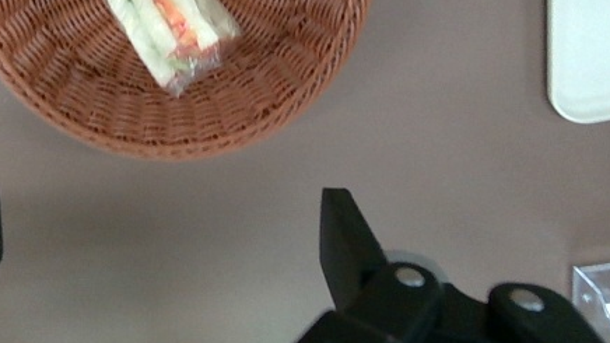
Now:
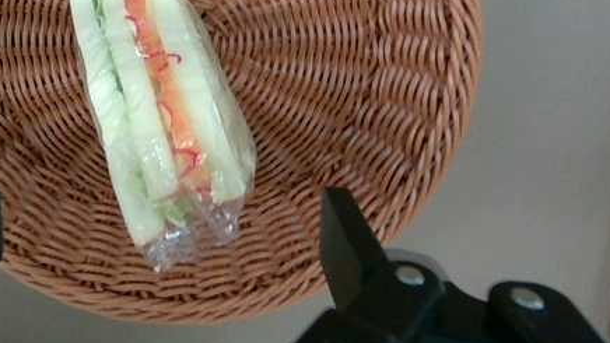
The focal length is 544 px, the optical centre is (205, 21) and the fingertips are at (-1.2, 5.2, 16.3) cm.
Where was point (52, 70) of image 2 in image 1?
[86, 8]
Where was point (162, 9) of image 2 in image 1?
out of view
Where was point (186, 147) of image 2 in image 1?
[176, 21]
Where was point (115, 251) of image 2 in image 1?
[164, 119]
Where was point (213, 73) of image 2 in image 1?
out of view
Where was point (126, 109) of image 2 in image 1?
[135, 10]
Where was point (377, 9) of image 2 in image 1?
out of view
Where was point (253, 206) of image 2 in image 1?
[253, 67]
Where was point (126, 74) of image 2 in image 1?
out of view
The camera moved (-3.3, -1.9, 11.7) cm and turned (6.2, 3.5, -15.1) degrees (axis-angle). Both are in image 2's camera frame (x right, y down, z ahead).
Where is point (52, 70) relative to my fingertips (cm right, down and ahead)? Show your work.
Match in image 1: (86, 8)
Lens distortion: small
With the camera's turn undone = (86, 8) rotated by (-6.2, -3.5, 15.1) degrees = (51, 31)
Parallax in y = 31 - 70 = -39 px
Pixels from centre = 31 - 21 = 10 px
Depth = (focal length * move down - pixels from centre * move ahead) / parallax = (544 * (-1.9) - 10 * 11.7) / (-39) = (-1033.6 - 117) / (-39) = -1150.6 / (-39) = 29.5 cm
Right of the camera = (x - centre x) * depth / focal length = (52 - 205) * 29.5 / 544 = -8.3 cm
Down from the camera = (y - centre y) * depth / focal length = (70 - 21) * 29.5 / 544 = 2.7 cm
Offset = (right, down, depth) - fingertips = (-8.3, 2.7, 29.5) - (-1.2, 5.2, 16.3) = (-7.1, -2.5, 13.2) cm
Would the fingertips close on that exact spot? no
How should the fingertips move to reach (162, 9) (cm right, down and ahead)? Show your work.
Match in image 1: out of view, so can't triangulate
Depth by eye ~ 23.5 cm
Right of the camera = (x - centre x) * depth / focal length = (162 - 205) * 23.5 / 544 = -1.9 cm
Down from the camera = (y - centre y) * depth / focal length = (9 - 21) * 23.5 / 544 = -0.5 cm
Offset = (right, down, depth) - fingertips = (-1.9, -0.5, 23.5) - (-1.2, 5.2, 16.3) = (-0.7, -5.7, 7.2) cm
Would the fingertips close on that exact spot? no
